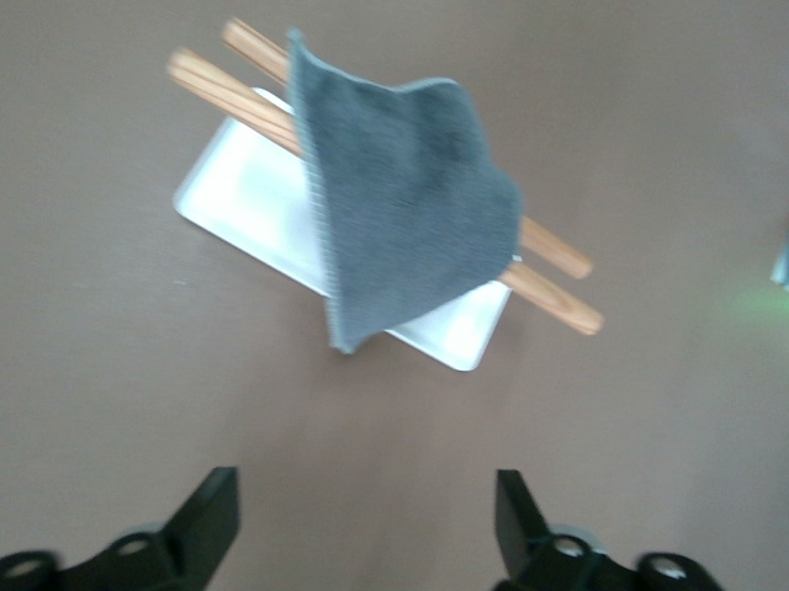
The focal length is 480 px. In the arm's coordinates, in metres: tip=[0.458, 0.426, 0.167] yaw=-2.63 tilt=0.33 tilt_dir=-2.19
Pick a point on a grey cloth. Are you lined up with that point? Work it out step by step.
Grey cloth: at (417, 212)
Spot straight below the gripper: (310, 405)
Gap right in the picture ≈ 0.035 m
Gap up in the picture ≈ 0.105 m
Picture right, in the arm's axes = (cos(yaw), sin(yaw)) = (cos(-2.63), sin(-2.63)) = (-0.872, -0.490)
Picture up, in the arm's axes = (-sin(yaw), cos(yaw)) = (0.490, -0.872)
Move = gap right · picture right + gap up · picture up = 0.035 · (-0.872, -0.490) + 0.105 · (0.490, -0.872) = (0.021, -0.109) m
Target = tip + move = (0.458, 0.426) + (0.021, -0.109) = (0.479, 0.317) m
Distance to move = √(0.021² + (-0.109)²) = 0.111 m
Lined up (within 0.02 m)? 0.111 ≥ 0.02, so no
